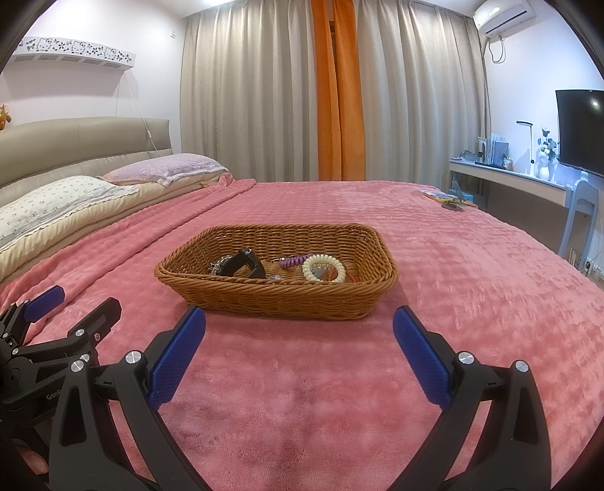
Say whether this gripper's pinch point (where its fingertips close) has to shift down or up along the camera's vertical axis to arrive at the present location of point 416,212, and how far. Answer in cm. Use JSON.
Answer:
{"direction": "up", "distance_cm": 14.5}

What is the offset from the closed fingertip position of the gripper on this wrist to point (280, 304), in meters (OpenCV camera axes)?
(-0.023, 0.026, 0.112)

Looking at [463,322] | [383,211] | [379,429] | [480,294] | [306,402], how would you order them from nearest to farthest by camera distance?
[379,429] → [306,402] → [463,322] → [480,294] → [383,211]

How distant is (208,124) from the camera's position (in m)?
1.939

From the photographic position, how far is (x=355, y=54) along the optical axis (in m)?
1.575

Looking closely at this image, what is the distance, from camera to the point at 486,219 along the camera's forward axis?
0.620 m

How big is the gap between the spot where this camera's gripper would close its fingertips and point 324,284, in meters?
0.092

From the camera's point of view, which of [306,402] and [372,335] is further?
[372,335]

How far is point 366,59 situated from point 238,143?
4.819 ft

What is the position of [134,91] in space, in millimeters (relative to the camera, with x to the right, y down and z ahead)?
(-1328, -1229, 1190)

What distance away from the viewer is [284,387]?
0.171 meters

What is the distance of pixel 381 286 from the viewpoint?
20.6 centimetres

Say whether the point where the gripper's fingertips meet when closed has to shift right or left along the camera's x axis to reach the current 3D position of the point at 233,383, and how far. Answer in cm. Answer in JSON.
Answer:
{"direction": "left", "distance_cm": 6.1}

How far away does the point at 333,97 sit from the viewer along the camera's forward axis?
1.710 metres

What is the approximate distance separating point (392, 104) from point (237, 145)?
1.480 metres

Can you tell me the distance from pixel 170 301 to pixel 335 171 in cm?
188.2

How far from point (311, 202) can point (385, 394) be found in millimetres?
735

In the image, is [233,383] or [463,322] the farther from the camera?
[463,322]

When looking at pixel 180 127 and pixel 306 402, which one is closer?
pixel 306 402

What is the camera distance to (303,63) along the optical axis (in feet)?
5.334

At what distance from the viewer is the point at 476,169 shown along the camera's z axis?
1339mm

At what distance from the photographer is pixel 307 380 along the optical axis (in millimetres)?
177

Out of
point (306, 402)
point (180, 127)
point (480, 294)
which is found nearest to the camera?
point (306, 402)

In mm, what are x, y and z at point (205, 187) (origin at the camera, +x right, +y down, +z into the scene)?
(-517, -313, 1164)

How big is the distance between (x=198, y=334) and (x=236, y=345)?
0.140m

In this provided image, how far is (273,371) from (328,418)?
0.068m

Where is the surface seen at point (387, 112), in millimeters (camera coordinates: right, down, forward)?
(773, -1189, 1732)
